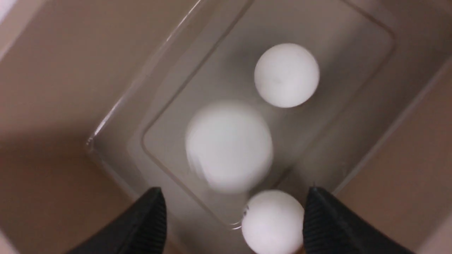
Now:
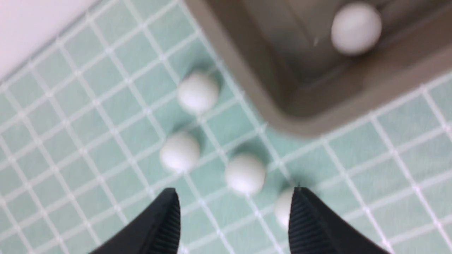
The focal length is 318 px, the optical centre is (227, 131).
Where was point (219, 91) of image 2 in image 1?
out of view
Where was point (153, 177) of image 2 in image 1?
out of view
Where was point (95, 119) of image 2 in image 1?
out of view
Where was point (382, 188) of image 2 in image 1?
out of view
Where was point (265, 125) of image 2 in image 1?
out of view
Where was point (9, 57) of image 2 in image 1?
out of view
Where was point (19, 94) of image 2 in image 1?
out of view
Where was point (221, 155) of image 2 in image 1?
out of view
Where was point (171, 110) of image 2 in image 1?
out of view
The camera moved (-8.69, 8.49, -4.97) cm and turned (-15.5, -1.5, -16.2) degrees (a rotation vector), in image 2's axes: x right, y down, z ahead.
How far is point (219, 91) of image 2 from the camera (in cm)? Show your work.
In image 1: out of view, so can't triangulate
Depth ~ 31.6 cm
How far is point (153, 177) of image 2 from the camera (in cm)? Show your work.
In image 1: out of view, so can't triangulate
Depth ~ 34.4 cm
